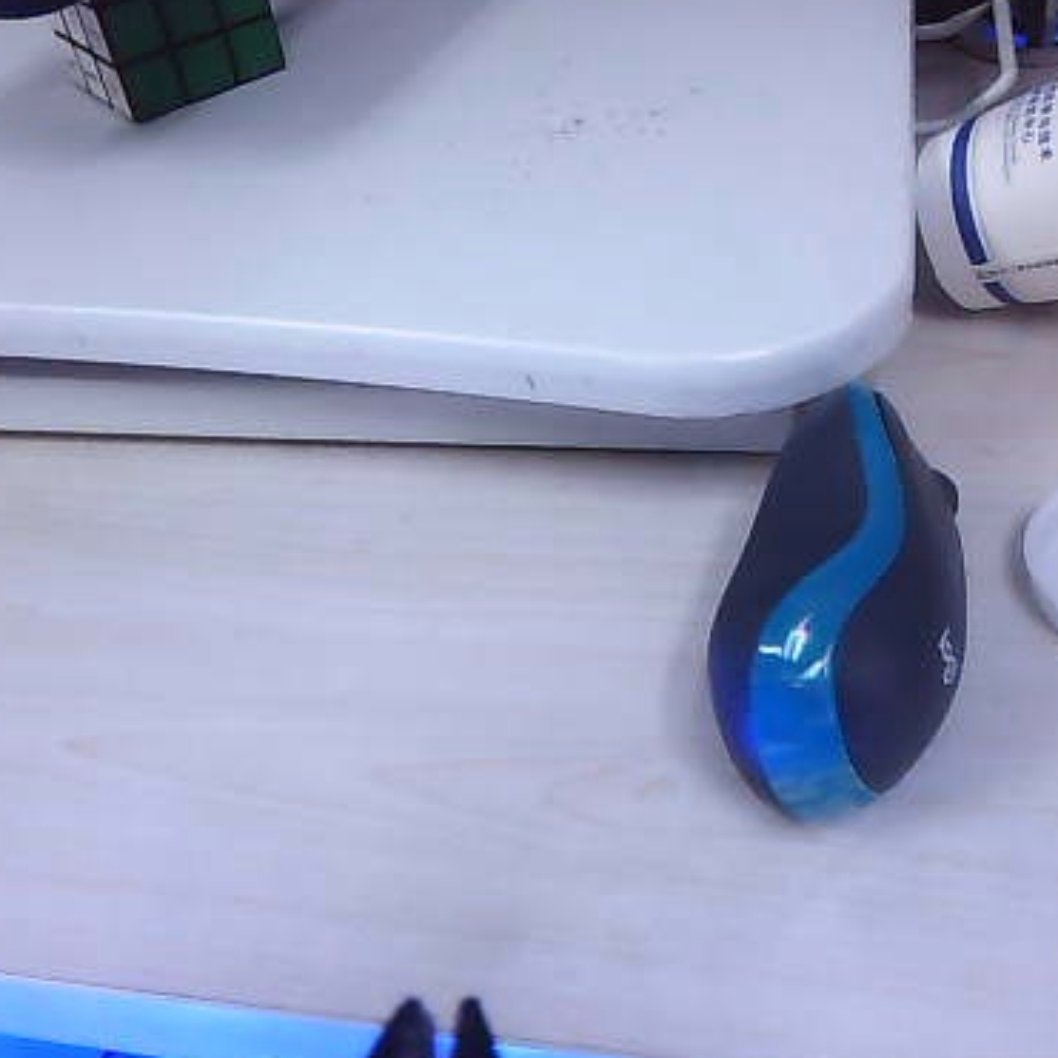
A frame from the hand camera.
I want to know how far the blue mouse is from the camera. Answer in centimetres. Answer in a sentence.
The blue mouse sits 23.3 cm from the camera.
Could you tell me the width of the blue mouse, in centimetres? Answer in a sentence.
Edge to edge, the blue mouse spans 4.6 cm.
